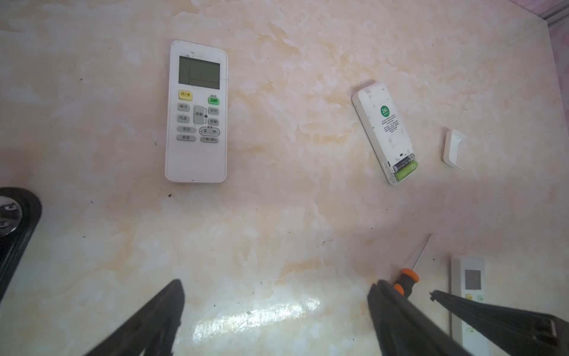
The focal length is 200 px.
<question>Pushed sideways the long way to the frame's border, which border does the batteries at pixel (406,168) hit, left or right?
1: right 2: left</question>
<answer>2: left</answer>
<question>Would the horizontal pixel coordinate of the centre be larger than that of the remote at pixel (384,129)?
1: no 2: yes</question>
<answer>1: no</answer>
